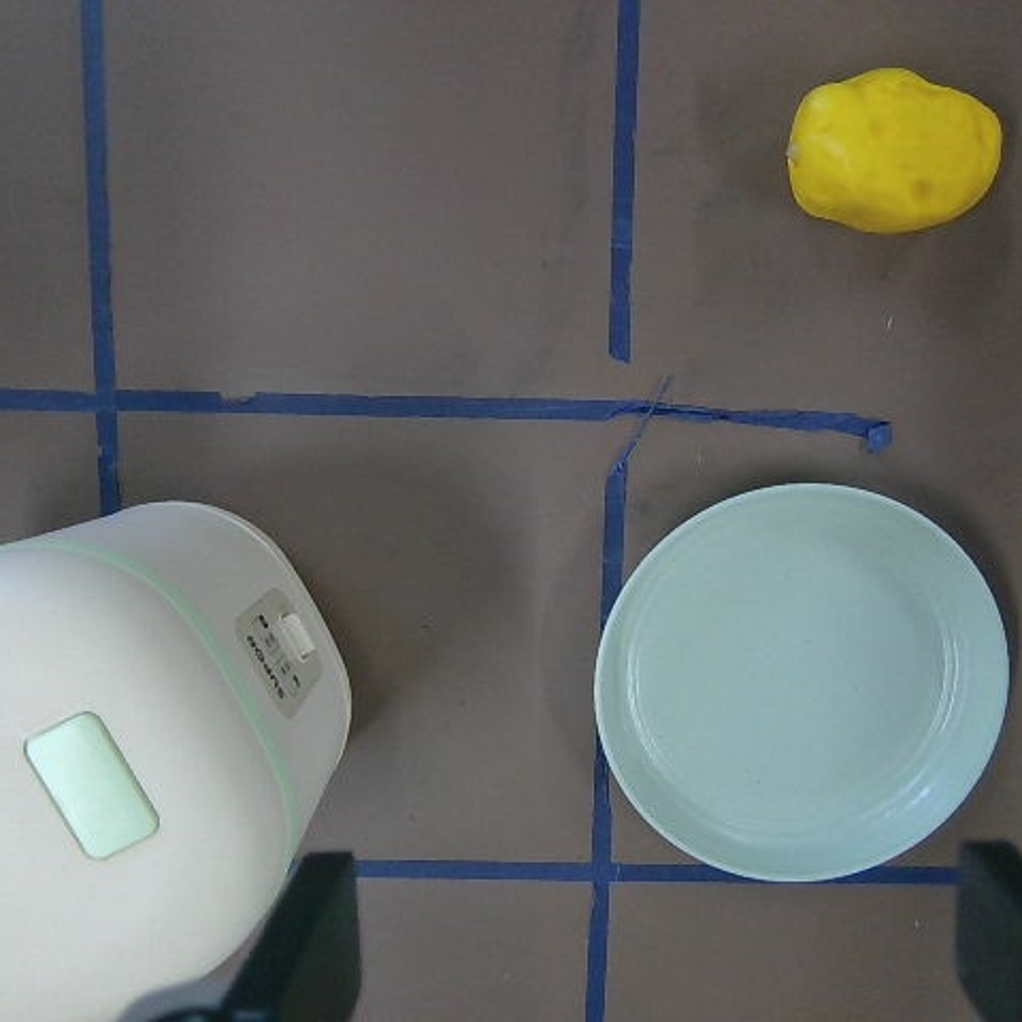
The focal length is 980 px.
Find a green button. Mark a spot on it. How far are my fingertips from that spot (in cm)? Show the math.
Where the fingertips would meet: at (652, 874), depth ≈ 16.0 cm
Green button: at (92, 786), depth ≈ 30.7 cm
Ahead = object depth - fingertip depth = 30.7 - 16.0 = 14.7 cm
Right of the fingertips ≈ -16.5 cm
Down from the fingertips ≈ 2.8 cm
Distance = sqrt(ahead^2 + right^2 + down^2) = sqrt(14.7^2 + (-16.5)^2 + 2.8^2) = 22.3 cm
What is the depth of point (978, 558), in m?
0.491
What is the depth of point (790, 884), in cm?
51.7
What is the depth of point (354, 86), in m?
0.451
